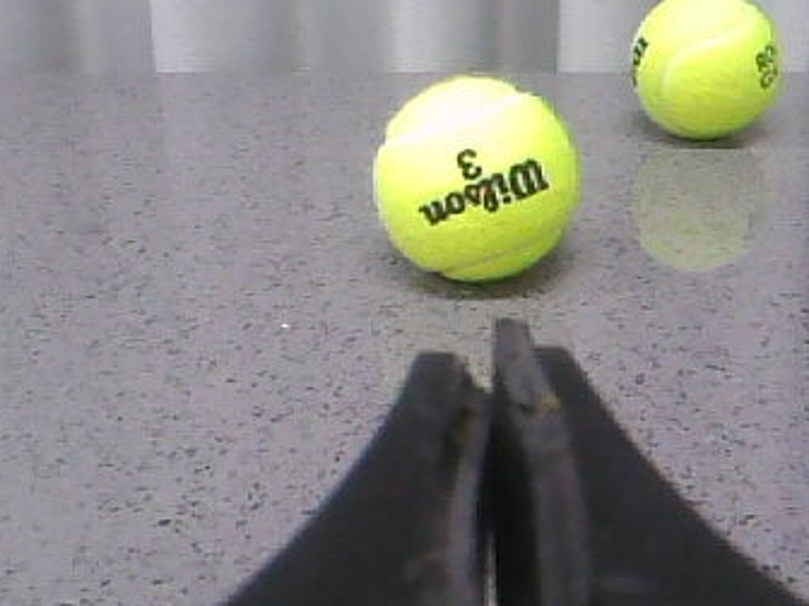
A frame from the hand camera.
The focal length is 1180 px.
* **breadth of the ball @ (475, 169):** 66 millimetres.
